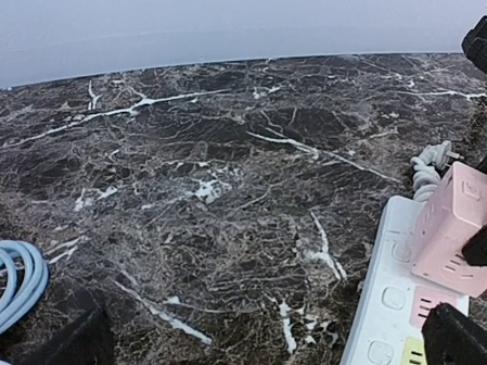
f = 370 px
[request] Sweeping your eyes across this photo in one direction, from which side, left or right, should you start so that the strip near column 388, row 336 is seen before the cube near column 464, row 227?
[reply] left
[request] Which sits closer to the frame's left border: the cube near column 464, row 227 or the strip near column 388, row 336?
[reply] the strip
